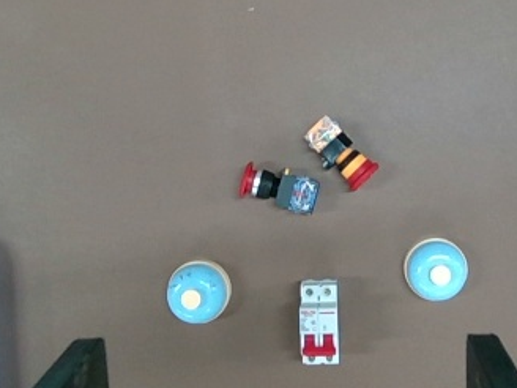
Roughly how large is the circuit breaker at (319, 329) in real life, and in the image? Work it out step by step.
Actual size ≈ 7.7 cm
Opposite edges: (319, 281), (319, 365)
Apparent size = 365 - 281 = 84 px
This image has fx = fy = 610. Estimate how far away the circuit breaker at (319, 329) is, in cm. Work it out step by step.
Depth = focal length * actual size / apparent size = 610 * 7.7 / 84 = 55.9 cm
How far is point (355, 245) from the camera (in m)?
0.64
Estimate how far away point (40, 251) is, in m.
0.65
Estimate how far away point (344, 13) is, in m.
0.65
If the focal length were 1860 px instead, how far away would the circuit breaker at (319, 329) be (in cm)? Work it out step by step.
Depth = focal length * actual size / apparent size = 1860 * 7.7 / 84 = 170.5 cm
